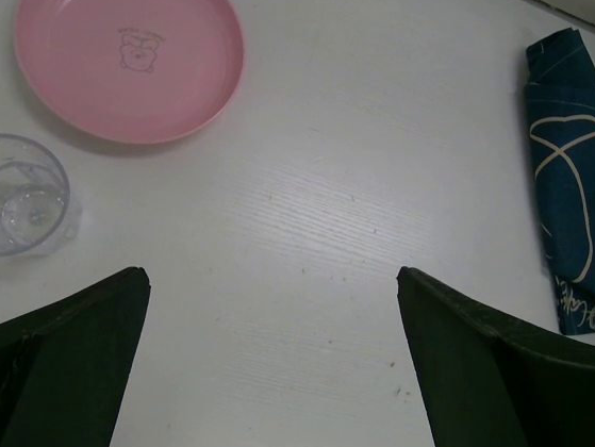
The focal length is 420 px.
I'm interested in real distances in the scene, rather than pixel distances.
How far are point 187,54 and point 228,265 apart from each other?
0.213m

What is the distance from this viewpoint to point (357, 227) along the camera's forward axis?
1.422 ft

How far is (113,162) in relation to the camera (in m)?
0.377

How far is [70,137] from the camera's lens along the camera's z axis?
370 millimetres

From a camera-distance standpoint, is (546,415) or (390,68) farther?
(390,68)

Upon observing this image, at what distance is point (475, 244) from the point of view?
470 millimetres

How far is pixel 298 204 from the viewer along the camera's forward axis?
1.377 feet

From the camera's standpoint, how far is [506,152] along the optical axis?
504 millimetres

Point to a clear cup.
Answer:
(10, 195)

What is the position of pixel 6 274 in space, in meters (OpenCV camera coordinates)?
(-0.243, 0.042, 0.338)

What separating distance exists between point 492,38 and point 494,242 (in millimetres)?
259

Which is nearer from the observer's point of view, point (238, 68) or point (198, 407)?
point (198, 407)

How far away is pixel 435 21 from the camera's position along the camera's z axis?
50.8 cm

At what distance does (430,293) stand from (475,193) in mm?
403

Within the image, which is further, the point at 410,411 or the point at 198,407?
the point at 410,411

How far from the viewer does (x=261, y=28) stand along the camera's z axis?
442 millimetres

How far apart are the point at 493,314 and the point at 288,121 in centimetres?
36.1

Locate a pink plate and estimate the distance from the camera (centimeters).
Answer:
(127, 49), 39.6 centimeters

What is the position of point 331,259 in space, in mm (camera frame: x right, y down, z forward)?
(34, 36, 420)
